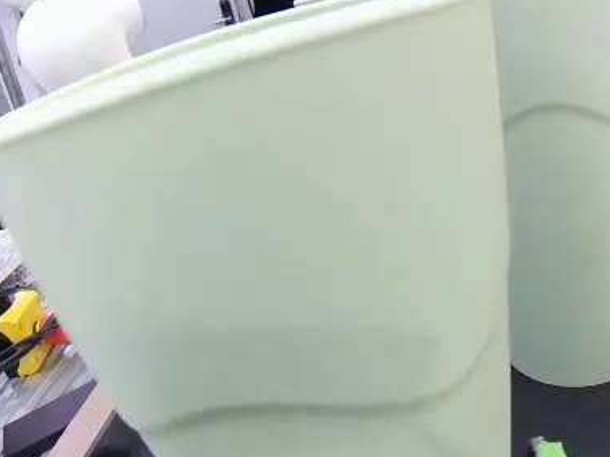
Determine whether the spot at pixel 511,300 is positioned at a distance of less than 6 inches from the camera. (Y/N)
N
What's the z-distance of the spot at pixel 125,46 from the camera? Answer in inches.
24 inches
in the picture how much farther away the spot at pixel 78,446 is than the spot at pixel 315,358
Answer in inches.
8 inches
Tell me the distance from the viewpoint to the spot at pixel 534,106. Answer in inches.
6 inches
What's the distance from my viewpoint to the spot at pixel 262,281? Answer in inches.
3 inches
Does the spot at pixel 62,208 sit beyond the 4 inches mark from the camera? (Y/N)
N
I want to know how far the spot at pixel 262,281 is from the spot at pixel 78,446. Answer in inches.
10 inches
